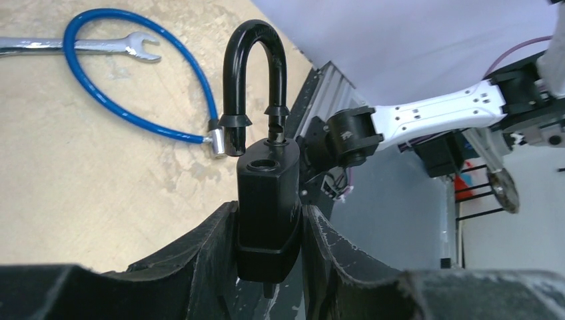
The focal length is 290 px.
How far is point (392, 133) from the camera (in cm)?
43.6
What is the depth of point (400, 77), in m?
0.687
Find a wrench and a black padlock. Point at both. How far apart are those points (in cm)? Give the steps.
Wrench: at (14, 46), depth ≈ 31.6 cm
Black padlock: at (269, 213), depth ≈ 11.2 cm
Gap in the image plane ≈ 33.1 cm
Depth gap = 31.6 - 11.2 = 20.4 cm
Total distance = √(gap in the image plane² + depth gap²) = √(33.1² + 20.4²) = 38.9 cm
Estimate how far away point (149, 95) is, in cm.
40.2
